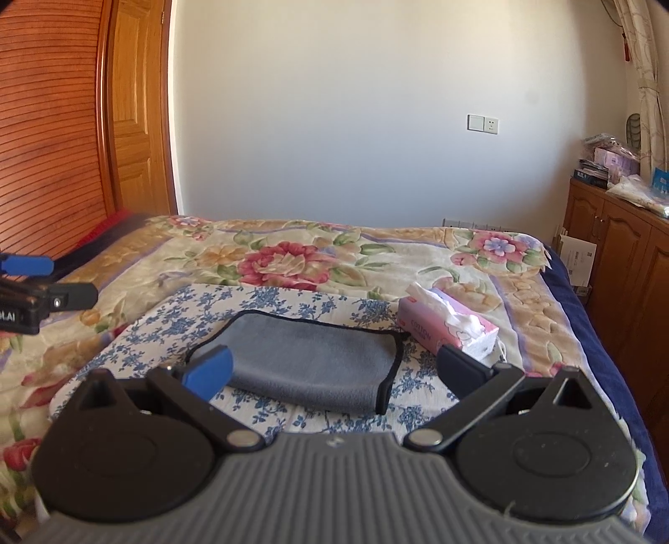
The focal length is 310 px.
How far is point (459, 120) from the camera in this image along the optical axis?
1.399 meters

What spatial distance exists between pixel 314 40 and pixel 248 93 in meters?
0.500

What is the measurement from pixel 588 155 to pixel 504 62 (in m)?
0.694

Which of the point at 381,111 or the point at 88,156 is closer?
the point at 88,156

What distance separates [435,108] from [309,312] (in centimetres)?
137.3

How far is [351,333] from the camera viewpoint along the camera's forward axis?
1.669 ft

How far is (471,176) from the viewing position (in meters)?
1.512

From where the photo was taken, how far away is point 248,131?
1667mm

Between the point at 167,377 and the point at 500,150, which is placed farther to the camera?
the point at 500,150

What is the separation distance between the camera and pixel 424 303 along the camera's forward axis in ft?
1.518

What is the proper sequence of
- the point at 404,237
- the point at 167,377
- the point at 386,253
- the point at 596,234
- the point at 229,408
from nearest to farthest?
the point at 167,377
the point at 229,408
the point at 386,253
the point at 404,237
the point at 596,234

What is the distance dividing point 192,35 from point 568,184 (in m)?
2.513

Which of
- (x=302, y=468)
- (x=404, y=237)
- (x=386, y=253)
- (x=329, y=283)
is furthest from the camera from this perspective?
(x=404, y=237)

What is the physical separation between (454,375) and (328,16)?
6.084 feet

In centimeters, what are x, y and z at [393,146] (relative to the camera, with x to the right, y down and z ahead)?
(31.0, -68.2, 154.5)

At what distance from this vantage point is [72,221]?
29.24 inches

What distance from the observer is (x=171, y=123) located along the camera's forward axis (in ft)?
5.564

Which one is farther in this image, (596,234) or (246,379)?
(596,234)

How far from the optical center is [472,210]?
62.55 inches

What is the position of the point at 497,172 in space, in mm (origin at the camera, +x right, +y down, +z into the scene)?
(885, -555, 1462)

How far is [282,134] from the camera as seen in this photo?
1639 millimetres

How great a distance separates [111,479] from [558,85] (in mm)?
1995

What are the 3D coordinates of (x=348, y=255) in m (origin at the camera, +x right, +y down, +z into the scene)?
(0.037, -0.053, 0.872)
